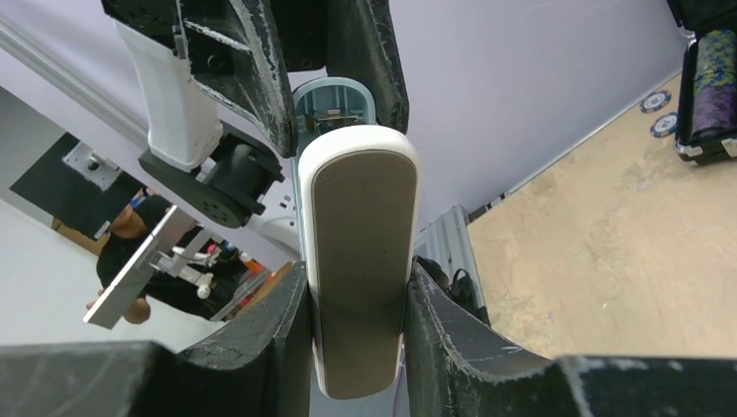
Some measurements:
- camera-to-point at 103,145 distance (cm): 100.8
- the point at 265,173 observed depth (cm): 48.3
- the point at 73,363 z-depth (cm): 3.2
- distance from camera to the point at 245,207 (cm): 46.1
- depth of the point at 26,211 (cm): 259.4
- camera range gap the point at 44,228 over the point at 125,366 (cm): 256.6
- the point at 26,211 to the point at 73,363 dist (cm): 330.1
